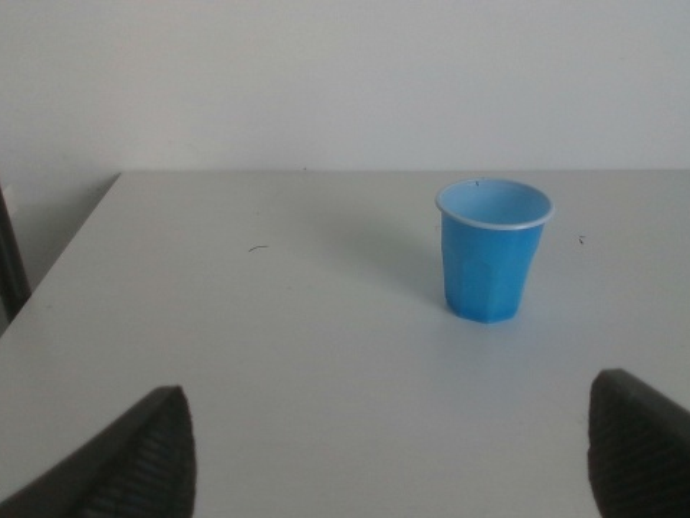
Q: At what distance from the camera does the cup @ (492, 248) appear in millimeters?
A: It's roughly 375 millimetres from the lens.
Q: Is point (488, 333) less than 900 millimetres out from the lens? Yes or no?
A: yes
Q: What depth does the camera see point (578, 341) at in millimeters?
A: Roughly 394 millimetres.
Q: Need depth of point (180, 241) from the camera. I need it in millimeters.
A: Maybe 516 millimetres.
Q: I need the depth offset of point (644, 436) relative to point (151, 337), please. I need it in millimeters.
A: Something like -311 millimetres.
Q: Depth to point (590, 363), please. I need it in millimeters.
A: That's 375 millimetres.
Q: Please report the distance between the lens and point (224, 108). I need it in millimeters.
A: Close to 610 millimetres.
